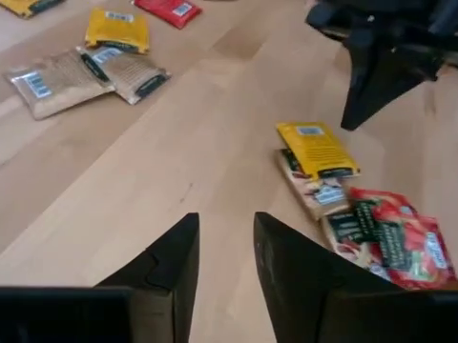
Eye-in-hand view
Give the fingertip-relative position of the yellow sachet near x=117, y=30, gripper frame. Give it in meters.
0.099 meters to the left, 0.090 meters up, 0.273 meters forward
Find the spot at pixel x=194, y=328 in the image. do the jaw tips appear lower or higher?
higher
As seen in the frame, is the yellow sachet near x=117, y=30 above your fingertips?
yes
